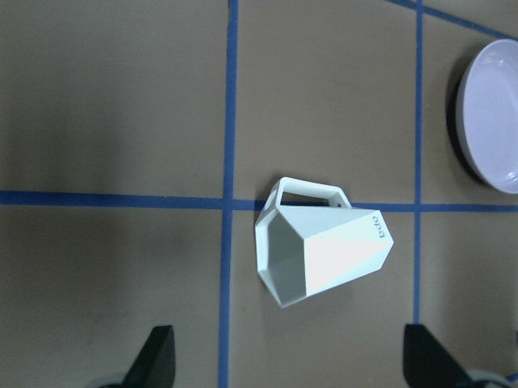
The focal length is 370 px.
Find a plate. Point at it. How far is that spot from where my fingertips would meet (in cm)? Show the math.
Where the fingertips would meet: at (290, 329), depth ≈ 16.0 cm
Plate: at (486, 109), depth ≈ 54.6 cm
Forward = object depth - fingertip depth = 54.6 - 16.0 = 38.6 cm
Right of the fingertips ≈ 31.6 cm
Down from the fingertips ≈ -18.1 cm
Straight-line distance = sqrt(forward^2 + right^2 + down^2) = sqrt(38.6^2 + 31.6^2 + (-18.1)^2) = 53.1 cm
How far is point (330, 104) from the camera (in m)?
0.406
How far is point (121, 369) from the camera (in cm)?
30.5
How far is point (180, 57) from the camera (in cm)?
33.2
